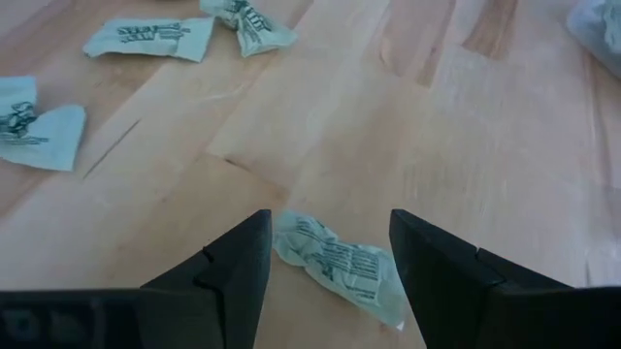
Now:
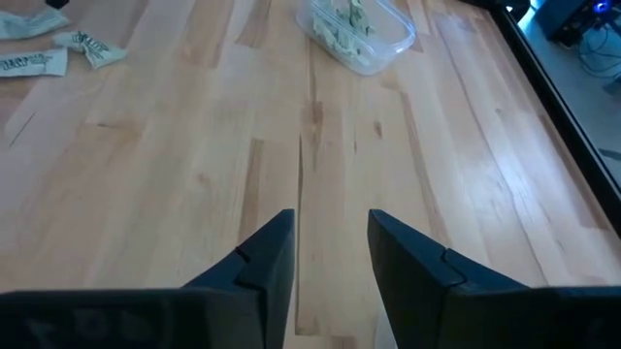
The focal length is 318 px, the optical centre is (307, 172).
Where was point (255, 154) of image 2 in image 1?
hidden
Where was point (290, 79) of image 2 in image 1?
[556, 132]
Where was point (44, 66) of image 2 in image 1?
[175, 43]
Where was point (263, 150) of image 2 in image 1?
hidden
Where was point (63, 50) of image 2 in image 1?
[208, 22]
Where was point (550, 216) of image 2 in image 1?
out of view
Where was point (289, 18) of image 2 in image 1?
[550, 18]
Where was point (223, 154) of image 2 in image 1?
hidden
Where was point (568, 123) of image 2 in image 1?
out of view
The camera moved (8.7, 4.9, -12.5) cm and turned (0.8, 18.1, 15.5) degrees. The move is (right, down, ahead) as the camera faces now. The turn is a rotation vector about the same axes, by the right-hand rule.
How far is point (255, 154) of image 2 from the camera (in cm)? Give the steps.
Match in image 1: hidden, so can't triangulate
Depth ≈ 27.2 cm
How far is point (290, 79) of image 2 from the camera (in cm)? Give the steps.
Match in image 1: (556, 132)
Lens distortion: small
With the camera's turn undone = (556, 132) rotated by (-0.8, -18.1, -15.5) degrees = (408, 100)
Disparity in x = 408 − 290 = 118 px
Pixels from centre = 408 − 307 = 101 px
Depth = (focal length × move right − pixels from centre × move ahead) ÷ disparity = (318 × 8.7 − 101 × (-12.5)) ÷ 118 = (2766.6 − (-1262.5)) ÷ 118 = 4029.1 ÷ 118 = 34.1 cm
